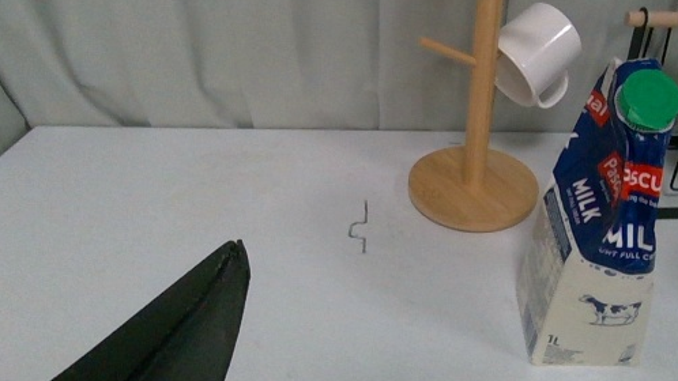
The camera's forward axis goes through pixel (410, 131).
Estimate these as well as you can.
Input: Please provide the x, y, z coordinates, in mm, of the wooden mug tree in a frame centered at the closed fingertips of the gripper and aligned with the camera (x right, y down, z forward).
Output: [50, 32, 416]
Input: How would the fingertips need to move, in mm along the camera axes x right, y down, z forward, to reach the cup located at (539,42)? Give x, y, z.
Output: [100, -96, 357]
